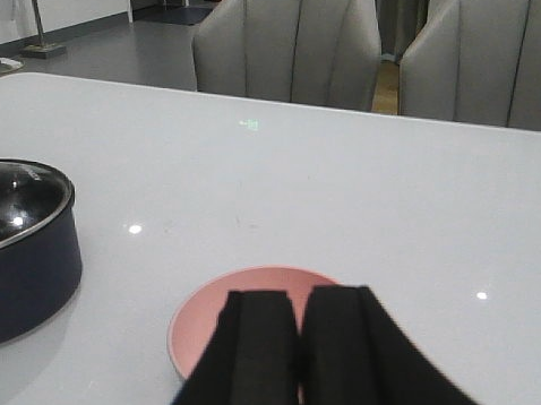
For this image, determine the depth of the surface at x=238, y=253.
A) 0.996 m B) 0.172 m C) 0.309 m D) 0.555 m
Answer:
D)
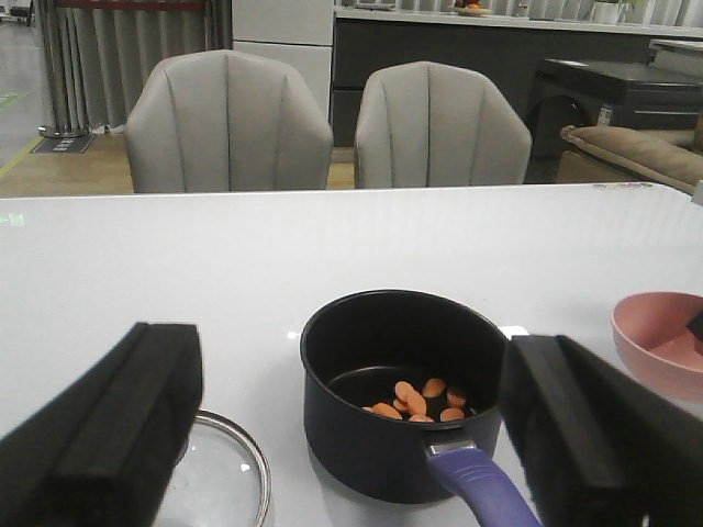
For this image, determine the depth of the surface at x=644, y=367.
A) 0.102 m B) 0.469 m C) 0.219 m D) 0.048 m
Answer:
B)
